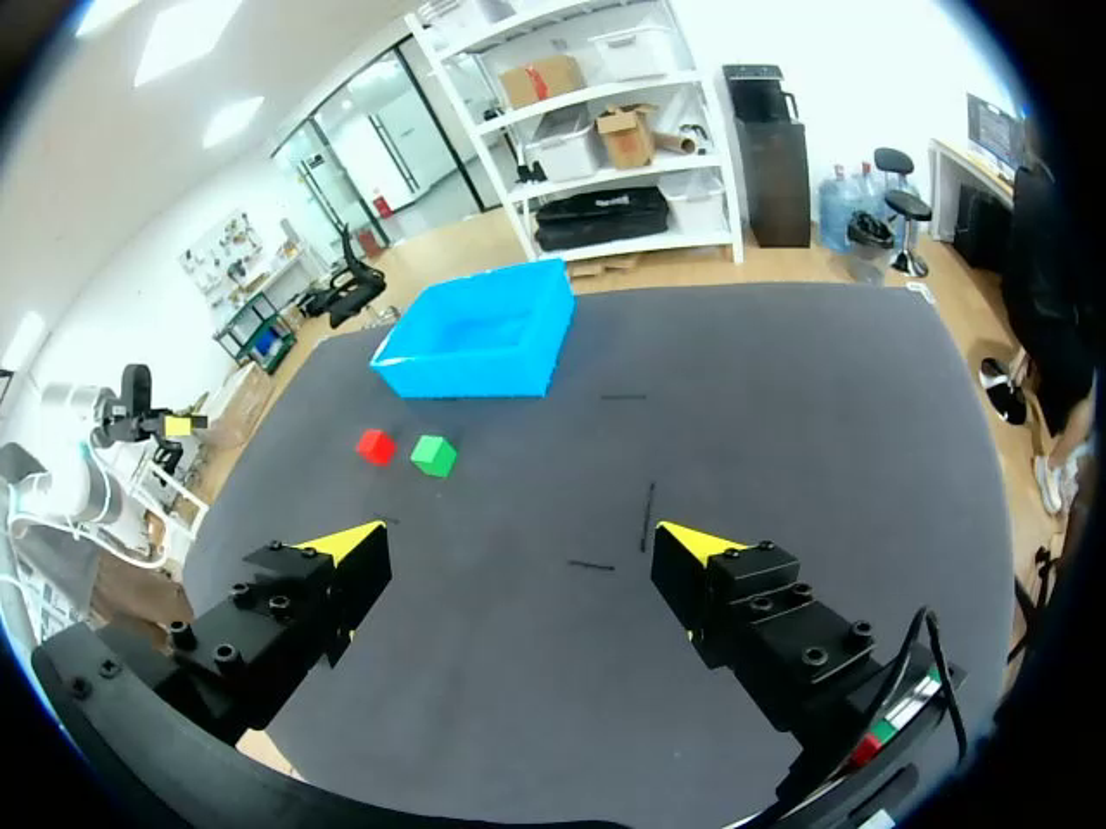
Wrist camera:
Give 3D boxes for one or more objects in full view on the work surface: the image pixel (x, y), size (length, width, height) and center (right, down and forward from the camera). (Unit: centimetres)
1. green cube: [436, 456]; [3.7, 3.4, 2.7]; [-11.8, 4.7, 36.1] cm

